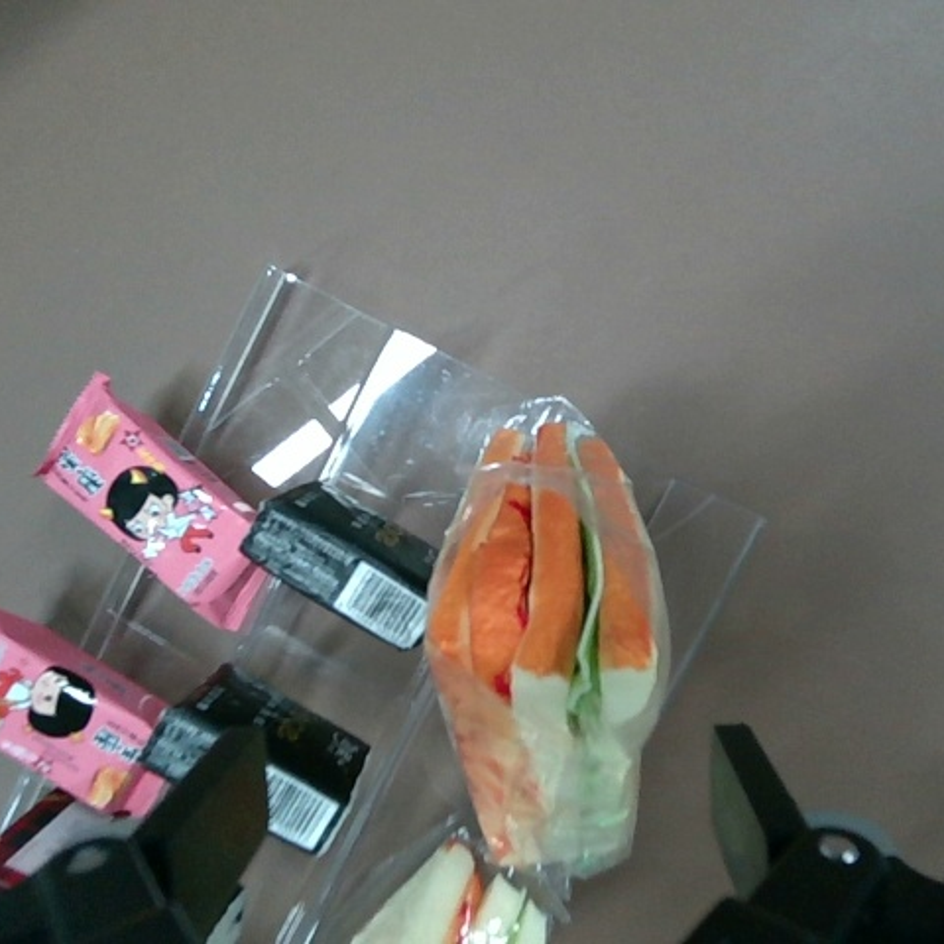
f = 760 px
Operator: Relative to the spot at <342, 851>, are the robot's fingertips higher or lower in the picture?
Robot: higher
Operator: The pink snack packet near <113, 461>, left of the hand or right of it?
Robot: left
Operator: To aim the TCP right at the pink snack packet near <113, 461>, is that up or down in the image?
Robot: up
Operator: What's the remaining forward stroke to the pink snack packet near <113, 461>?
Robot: 18.9cm
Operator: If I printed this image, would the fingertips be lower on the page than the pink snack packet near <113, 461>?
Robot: yes
